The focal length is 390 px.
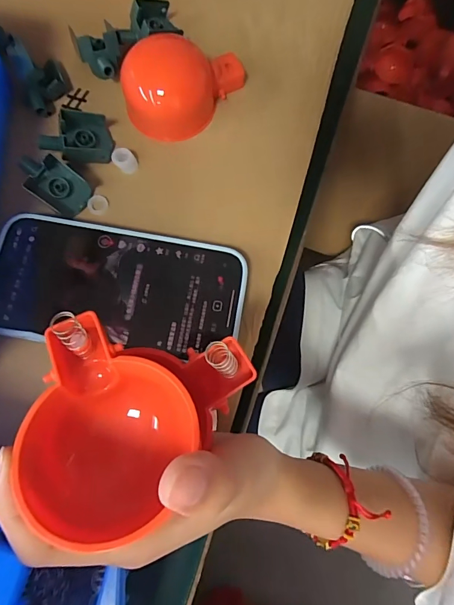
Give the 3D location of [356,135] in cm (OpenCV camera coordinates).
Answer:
(14.4, -18.6, 43.8)

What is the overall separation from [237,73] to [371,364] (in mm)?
245

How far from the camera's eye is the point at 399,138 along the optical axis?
1.431 ft

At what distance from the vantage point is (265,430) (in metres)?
0.41

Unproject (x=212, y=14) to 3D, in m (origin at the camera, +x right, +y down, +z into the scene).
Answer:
(-0.011, -0.218, 0.297)

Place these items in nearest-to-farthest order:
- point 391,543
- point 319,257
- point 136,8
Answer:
point 391,543
point 136,8
point 319,257

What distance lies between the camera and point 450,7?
658 millimetres

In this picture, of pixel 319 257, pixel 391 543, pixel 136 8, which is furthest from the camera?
pixel 319 257

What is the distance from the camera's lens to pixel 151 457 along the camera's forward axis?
15.3 cm

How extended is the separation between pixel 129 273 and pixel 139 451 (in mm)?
114

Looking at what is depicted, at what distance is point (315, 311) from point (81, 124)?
0.878 ft

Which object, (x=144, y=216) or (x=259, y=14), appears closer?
(x=144, y=216)

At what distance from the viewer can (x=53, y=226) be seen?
0.24m

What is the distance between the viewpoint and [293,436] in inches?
15.58

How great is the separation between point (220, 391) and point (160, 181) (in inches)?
6.29

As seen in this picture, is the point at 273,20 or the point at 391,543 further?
the point at 273,20

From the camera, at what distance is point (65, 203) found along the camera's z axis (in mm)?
252

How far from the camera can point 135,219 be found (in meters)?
0.26

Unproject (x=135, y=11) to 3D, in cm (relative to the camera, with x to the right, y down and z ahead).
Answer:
(-6.3, -19.9, 26.8)

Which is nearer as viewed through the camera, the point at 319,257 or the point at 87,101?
the point at 87,101

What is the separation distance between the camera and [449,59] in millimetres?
603

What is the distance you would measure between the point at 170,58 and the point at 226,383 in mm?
213
